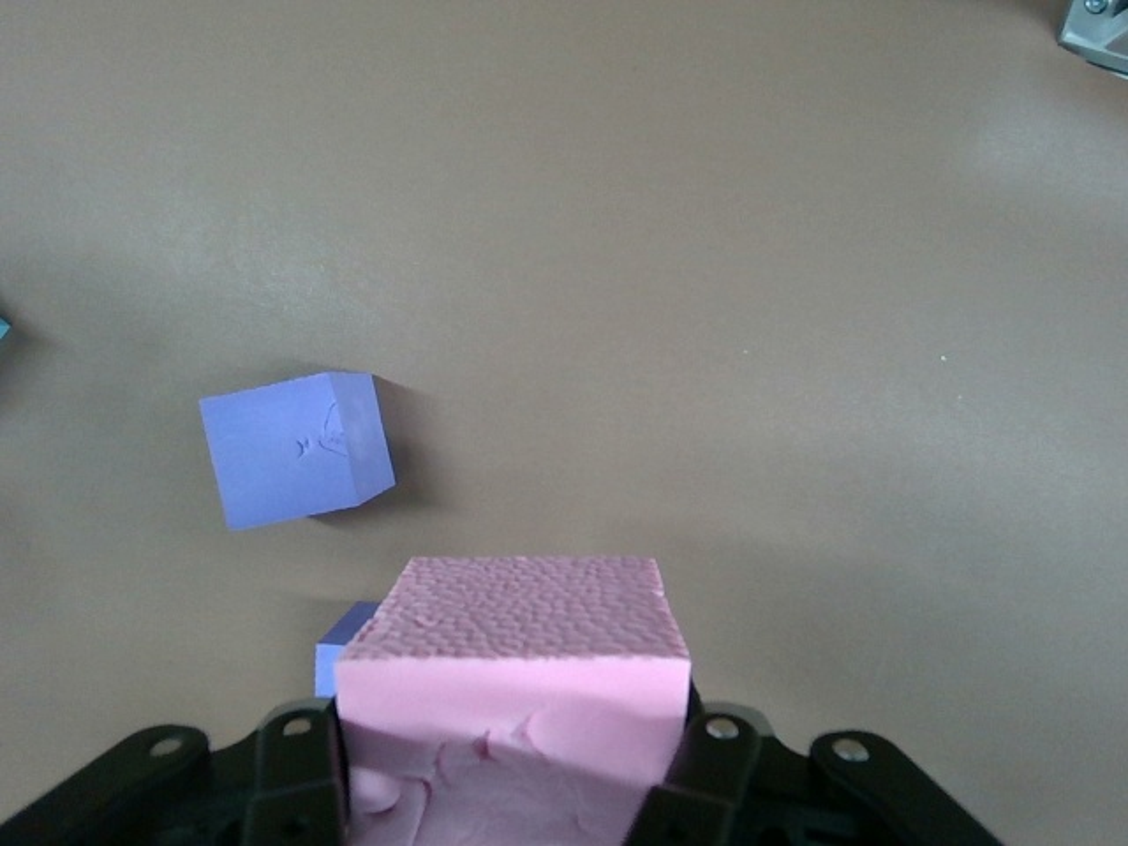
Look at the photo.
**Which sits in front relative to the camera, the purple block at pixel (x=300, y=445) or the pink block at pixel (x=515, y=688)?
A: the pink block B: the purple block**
A: the pink block

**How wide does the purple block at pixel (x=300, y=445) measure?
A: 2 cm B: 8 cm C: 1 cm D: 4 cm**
B: 8 cm

